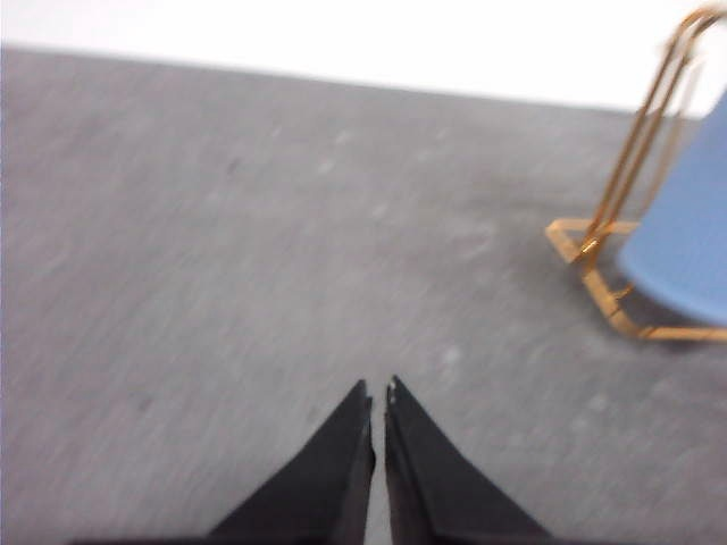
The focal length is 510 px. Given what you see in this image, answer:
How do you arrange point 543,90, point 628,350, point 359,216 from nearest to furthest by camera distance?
1. point 628,350
2. point 359,216
3. point 543,90

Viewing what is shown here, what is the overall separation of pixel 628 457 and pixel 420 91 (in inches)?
21.00

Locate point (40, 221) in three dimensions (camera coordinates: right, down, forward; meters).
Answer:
(-0.213, -0.031, 0.327)

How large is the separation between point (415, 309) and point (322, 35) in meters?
0.46

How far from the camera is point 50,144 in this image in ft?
1.35

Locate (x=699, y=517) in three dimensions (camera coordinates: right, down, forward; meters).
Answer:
(0.138, 0.106, 0.222)

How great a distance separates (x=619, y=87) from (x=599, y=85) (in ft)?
0.10

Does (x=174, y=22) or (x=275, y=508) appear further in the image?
(x=174, y=22)

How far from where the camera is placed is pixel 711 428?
26.4 centimetres

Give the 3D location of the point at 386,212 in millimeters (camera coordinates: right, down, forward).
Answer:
(7, -45, 397)

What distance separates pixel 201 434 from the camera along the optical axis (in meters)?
0.22

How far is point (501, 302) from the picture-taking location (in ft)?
1.07

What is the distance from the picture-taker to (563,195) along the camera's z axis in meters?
0.46

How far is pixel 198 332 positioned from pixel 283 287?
5.8 cm

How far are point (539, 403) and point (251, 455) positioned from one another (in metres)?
0.14

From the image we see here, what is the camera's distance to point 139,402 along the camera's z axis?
0.23m

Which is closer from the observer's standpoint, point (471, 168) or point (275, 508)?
point (275, 508)

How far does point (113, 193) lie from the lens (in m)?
0.36

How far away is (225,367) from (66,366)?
0.234 feet

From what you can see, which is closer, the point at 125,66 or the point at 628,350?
the point at 628,350

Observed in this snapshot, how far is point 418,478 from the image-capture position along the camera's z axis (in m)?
0.08

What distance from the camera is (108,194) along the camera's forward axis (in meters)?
0.36

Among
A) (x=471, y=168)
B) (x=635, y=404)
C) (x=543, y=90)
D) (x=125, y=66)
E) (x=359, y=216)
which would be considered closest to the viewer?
(x=635, y=404)
